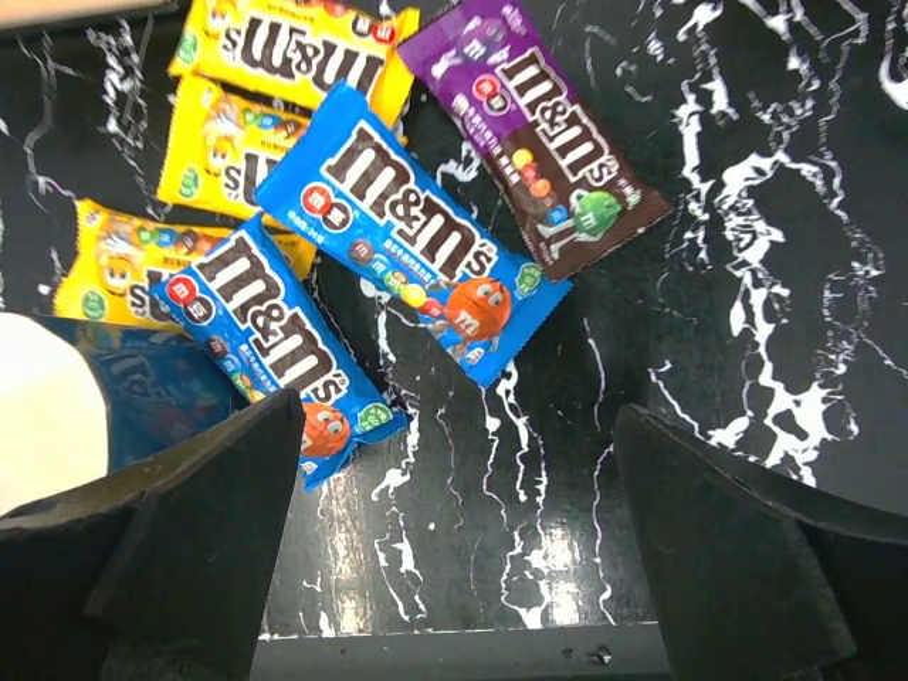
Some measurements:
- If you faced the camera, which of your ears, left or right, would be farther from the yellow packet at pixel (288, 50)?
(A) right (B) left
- (B)
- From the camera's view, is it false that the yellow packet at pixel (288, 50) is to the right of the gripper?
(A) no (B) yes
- (B)
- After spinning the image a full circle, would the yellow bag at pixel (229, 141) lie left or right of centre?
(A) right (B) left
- (B)
